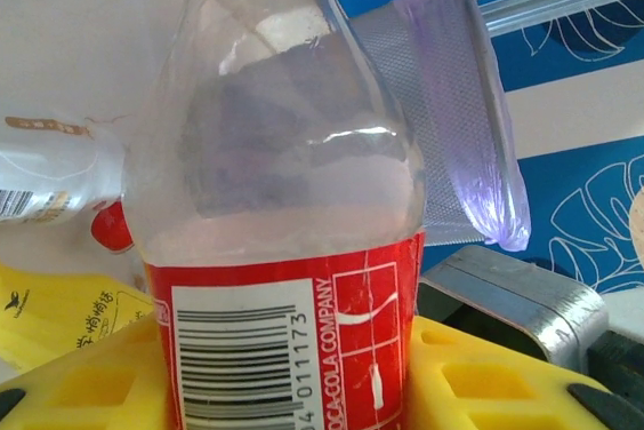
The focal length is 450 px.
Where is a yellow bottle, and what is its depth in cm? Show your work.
Position in the image: (29, 318)
Endpoints: (10, 362), (35, 273)
Span in the image = sqrt((35 - 10)^2 + (362 - 273)^2) = 92 px
Real span ≈ 4.3 cm
Distance from the camera = focal length * real span / span in the image = 450 * 4.3 / 92 = 21.0 cm
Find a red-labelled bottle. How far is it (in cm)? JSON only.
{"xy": [275, 175], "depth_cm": 6.5}
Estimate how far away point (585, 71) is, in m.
0.674
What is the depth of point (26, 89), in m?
0.289
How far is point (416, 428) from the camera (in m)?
0.067
